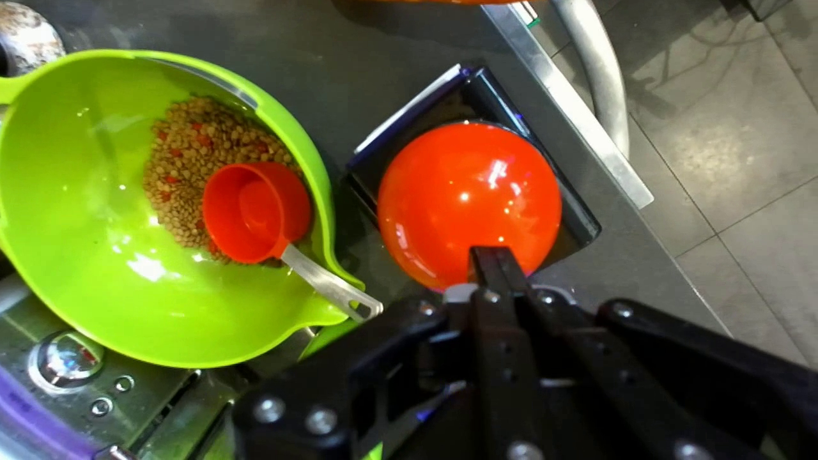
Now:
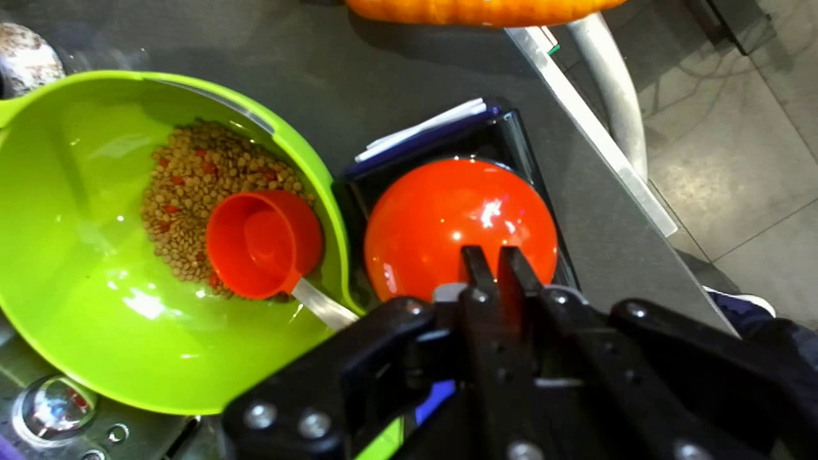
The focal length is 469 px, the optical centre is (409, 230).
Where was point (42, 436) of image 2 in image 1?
[55, 383]
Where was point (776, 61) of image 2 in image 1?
[792, 26]
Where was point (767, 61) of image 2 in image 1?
[782, 27]
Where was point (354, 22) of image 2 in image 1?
[334, 1]
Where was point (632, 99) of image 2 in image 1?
[614, 71]
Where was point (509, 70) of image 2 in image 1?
[484, 45]
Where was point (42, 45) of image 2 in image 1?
[42, 23]
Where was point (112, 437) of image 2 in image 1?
[119, 386]
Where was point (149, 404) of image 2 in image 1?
[152, 357]
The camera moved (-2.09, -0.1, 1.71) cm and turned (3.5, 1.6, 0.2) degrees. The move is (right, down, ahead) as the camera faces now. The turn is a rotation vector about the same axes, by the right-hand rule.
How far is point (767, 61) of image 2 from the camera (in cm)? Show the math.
Match in image 1: (782, 27)
Lens distortion: small
With the camera's turn undone = (782, 27) rotated by (-3.5, -1.6, -0.2) degrees = (752, 63)
Shift in x = 752 − 767 = -15 px
Pixels from centre = 752 − 409 = 343 px
Depth = (focal length × move right − pixels from centre × move ahead) ÷ shift = (469 × (-2.09) − 343 × 1.71) ÷ (-15) = (-980.21 − 586.53) ÷ (-15) = -1566.74 ÷ (-15) = 104.4 cm
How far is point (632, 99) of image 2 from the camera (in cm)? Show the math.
Match in image 1: (614, 71)
Lens distortion: small
With the camera's turn undone = (614, 71) rotated by (-3.5, -1.6, -0.2) degrees = (595, 103)
Shift in x = 595 − 632 = -37 px
Pixels from centre = 595 − 409 = 186 px
Depth = (focal length × move right − pixels from centre × move ahead) ÷ shift = (469 × (-2.09) − 186 × 1.71) ÷ (-37) = (-980.21 − 318.06) ÷ (-37) = -1298.27 ÷ (-37) = 35.1 cm
